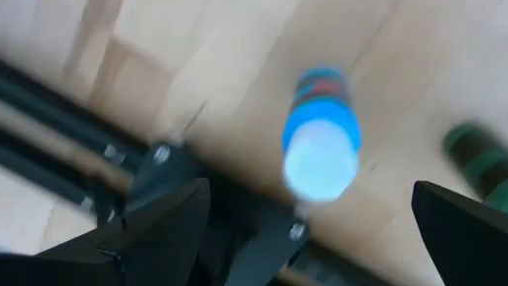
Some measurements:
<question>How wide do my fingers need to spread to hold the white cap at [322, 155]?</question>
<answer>1.1 inches</answer>
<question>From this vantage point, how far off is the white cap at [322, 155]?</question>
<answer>4.6 inches</answer>
